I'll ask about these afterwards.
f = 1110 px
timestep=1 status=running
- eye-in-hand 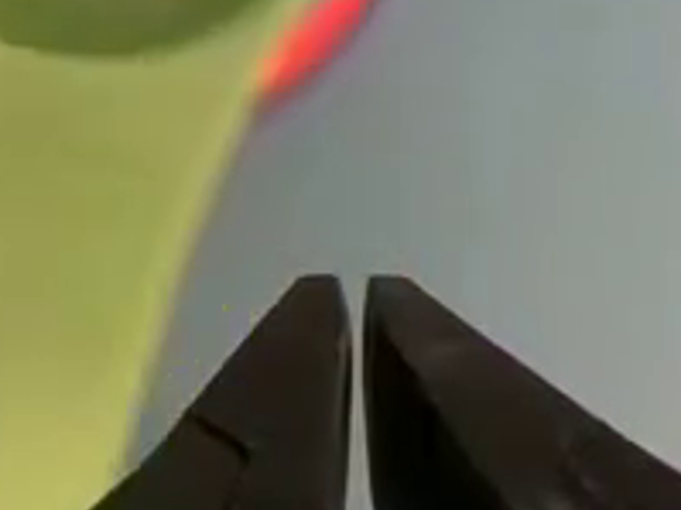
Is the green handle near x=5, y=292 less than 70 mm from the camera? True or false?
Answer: false
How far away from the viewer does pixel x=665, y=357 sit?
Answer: 215 mm
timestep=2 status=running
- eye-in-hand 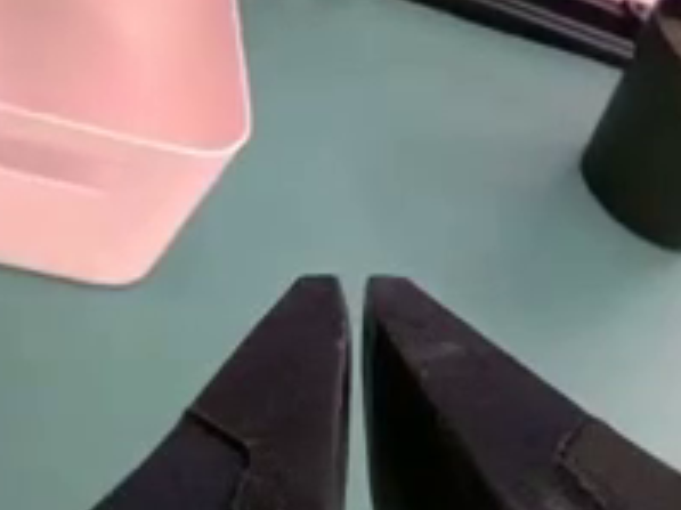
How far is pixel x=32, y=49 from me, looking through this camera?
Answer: 473 mm
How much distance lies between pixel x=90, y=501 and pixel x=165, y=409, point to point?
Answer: 47 mm
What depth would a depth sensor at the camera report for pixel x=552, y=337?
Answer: 513 mm
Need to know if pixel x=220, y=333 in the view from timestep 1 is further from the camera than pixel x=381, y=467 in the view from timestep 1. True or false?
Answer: true
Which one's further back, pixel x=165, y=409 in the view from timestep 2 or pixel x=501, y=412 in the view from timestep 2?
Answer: pixel x=165, y=409 in the view from timestep 2
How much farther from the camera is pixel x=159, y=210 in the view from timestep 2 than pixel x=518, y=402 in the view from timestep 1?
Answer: 305 mm
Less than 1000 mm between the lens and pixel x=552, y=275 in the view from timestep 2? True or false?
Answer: true
